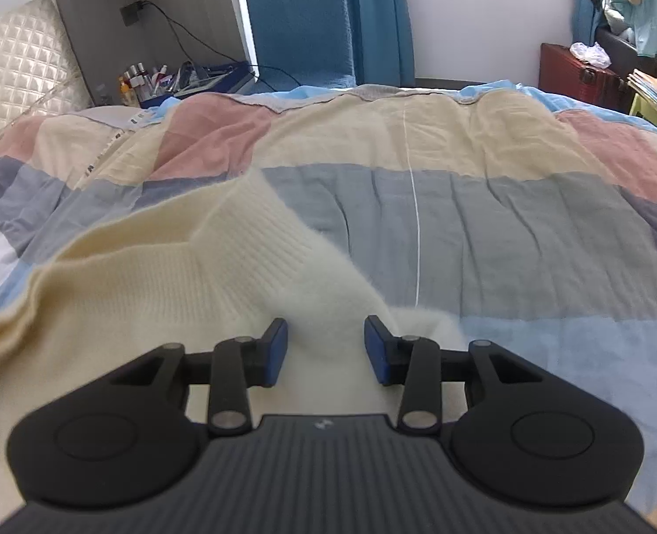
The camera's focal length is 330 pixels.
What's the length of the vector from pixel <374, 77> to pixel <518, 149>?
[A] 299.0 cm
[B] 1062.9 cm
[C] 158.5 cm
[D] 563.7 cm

C

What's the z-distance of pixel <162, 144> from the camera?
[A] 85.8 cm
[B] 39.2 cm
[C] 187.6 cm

B

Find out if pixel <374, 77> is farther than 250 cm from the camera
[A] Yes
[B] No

B

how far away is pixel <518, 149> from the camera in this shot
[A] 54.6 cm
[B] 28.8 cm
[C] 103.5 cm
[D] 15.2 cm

B

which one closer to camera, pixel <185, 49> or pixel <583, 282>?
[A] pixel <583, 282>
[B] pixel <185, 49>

A

